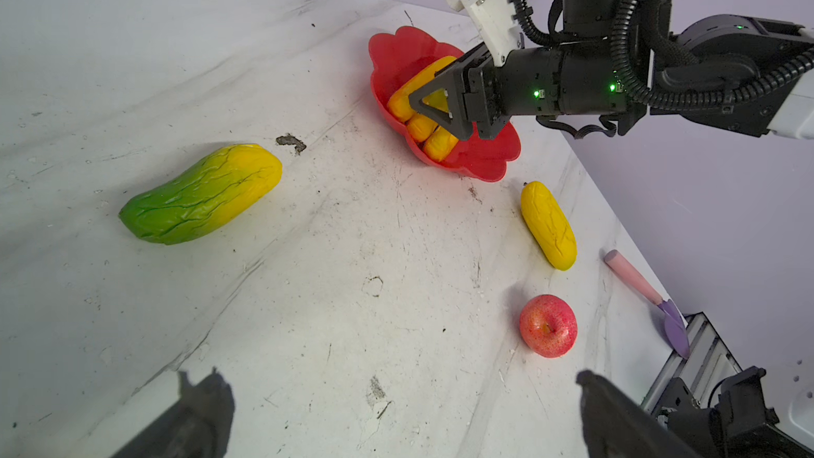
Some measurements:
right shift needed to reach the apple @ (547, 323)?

yep

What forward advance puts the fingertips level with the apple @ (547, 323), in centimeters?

That'd be 22.1 centimeters.

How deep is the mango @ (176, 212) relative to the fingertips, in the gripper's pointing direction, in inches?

Roughly 6.5 inches ahead of the tips.

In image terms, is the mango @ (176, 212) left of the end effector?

yep

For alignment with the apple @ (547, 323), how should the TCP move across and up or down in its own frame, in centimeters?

You'd move 15.5 centimeters right and 19.9 centimeters down.

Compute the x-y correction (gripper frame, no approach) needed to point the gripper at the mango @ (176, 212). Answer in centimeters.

It's 16.7 centimeters left and 3.7 centimeters down.

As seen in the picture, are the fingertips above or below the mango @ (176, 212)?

The fingertips appear below the mango @ (176, 212) in the picture.

